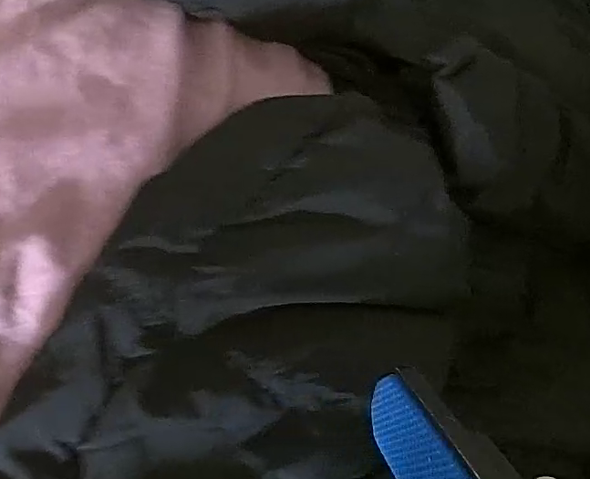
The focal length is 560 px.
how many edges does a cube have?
a cube has 12 edges.
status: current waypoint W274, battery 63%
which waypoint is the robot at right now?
waypoint W274
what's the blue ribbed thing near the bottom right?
it's the padded tip of one of the gripper's fingers.
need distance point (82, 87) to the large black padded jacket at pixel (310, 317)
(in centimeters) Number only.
14.7
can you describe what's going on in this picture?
it's a close-up of dark, wrinkled, slightly shiny fabric that looks like a puffy jacket, filling most of the view. some soft pink fabric shows at the upper left. a gripper finger with a blue ribbed pad pokes in at the lower right.
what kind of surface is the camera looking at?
rumpled, soft fabric
